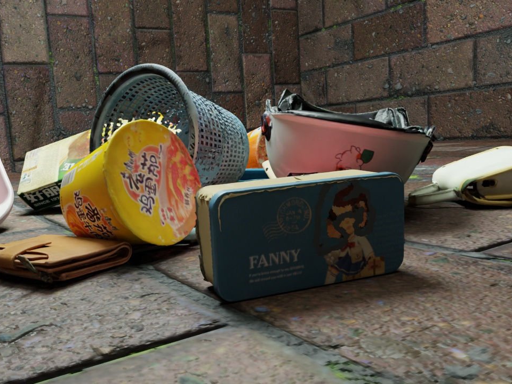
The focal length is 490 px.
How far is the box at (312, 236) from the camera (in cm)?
40.0
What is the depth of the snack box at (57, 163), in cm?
92.8
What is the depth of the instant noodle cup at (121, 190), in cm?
55.4
